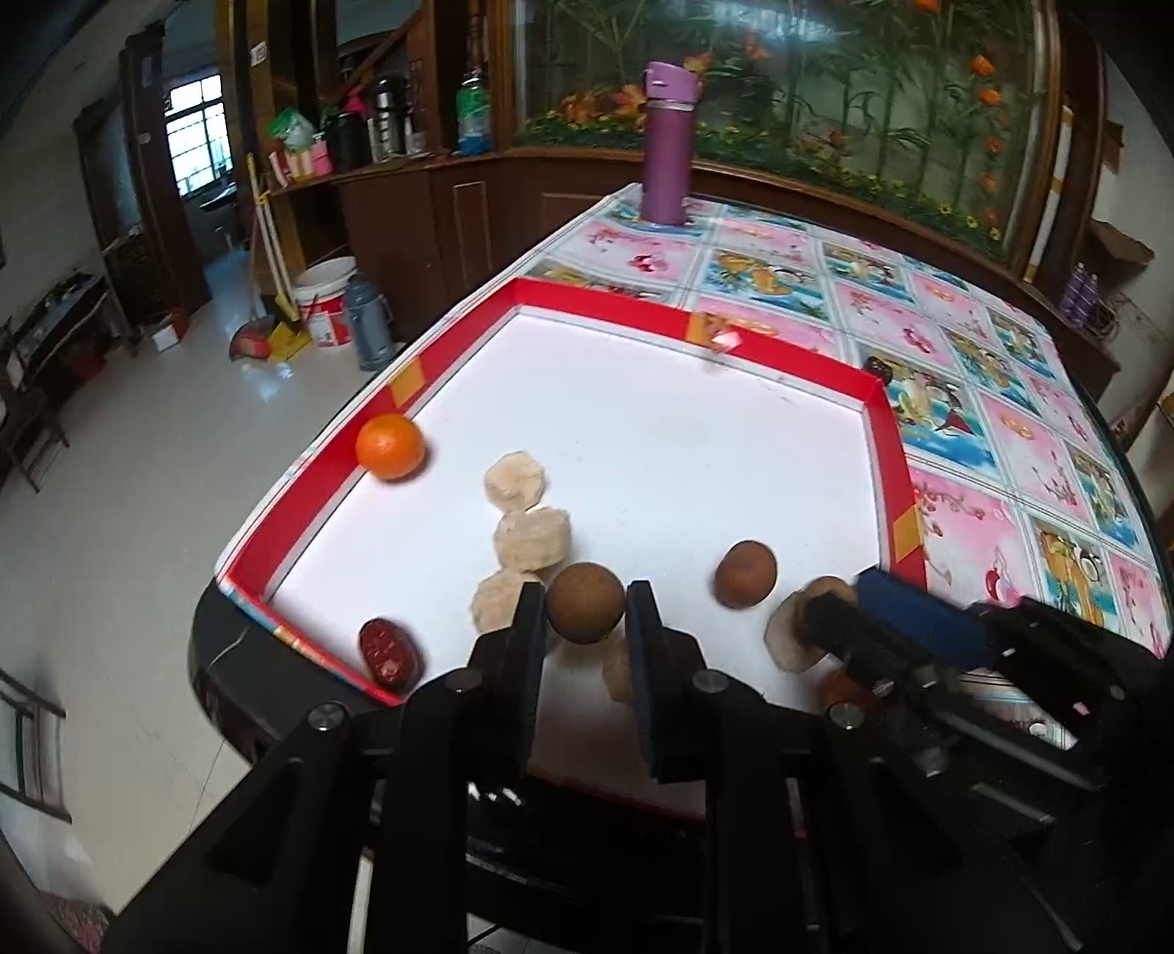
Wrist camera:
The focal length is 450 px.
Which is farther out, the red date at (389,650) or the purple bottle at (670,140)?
The farther one is the purple bottle.

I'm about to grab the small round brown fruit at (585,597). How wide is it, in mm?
Around 20 millimeters, I'd say.

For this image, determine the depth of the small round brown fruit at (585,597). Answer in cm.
Around 10.8 centimeters.

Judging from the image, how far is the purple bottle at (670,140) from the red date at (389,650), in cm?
Approximately 57.1 centimeters.

